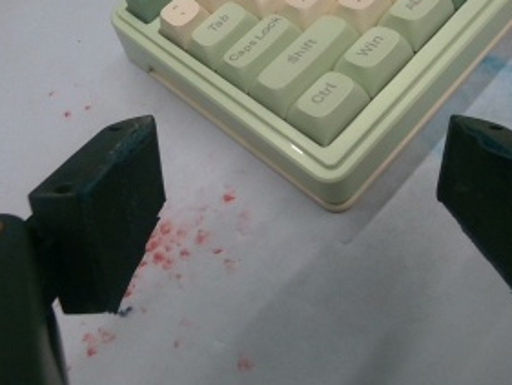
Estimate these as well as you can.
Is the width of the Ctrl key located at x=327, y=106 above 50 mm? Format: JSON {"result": false}
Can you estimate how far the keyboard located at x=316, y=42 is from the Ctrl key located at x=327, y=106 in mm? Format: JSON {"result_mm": 28}
